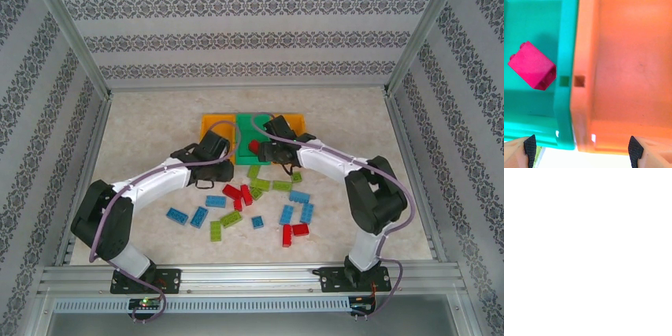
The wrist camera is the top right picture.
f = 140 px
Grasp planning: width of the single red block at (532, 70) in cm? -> Roughly 3.1 centimeters.
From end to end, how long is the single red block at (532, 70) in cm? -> Roughly 4.6 centimeters.
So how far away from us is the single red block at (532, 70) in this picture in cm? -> Roughly 13.9 centimeters.
